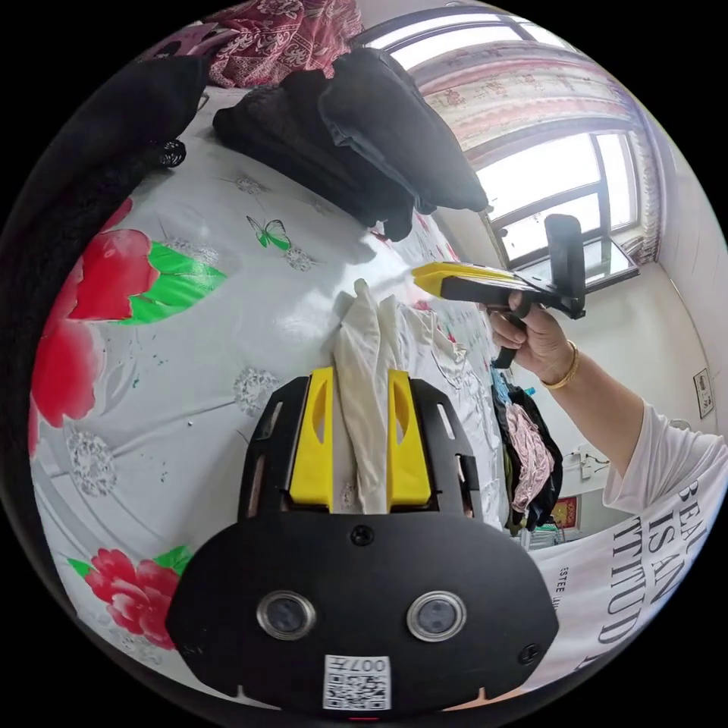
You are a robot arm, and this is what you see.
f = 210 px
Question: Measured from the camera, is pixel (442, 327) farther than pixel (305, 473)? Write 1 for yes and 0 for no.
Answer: 1

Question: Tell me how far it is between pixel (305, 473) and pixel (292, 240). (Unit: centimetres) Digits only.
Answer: 24.8

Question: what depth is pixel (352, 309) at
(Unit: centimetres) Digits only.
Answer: 25.4

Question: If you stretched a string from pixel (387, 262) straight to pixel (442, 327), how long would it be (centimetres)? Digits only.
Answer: 24.2

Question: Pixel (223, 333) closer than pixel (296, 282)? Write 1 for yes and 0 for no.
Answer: 1

